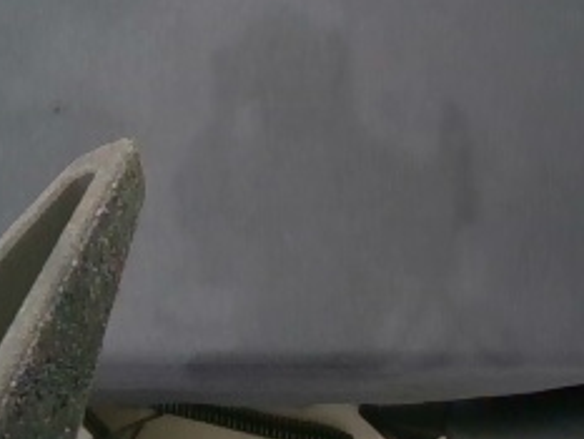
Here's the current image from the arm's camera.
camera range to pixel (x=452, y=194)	14.1 inches
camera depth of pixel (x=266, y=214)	13.9 inches
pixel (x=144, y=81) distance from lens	14.3 inches
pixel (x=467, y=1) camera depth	14.9 inches
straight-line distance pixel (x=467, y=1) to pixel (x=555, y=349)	6.6 inches
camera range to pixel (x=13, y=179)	13.8 inches
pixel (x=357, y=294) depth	13.7 inches
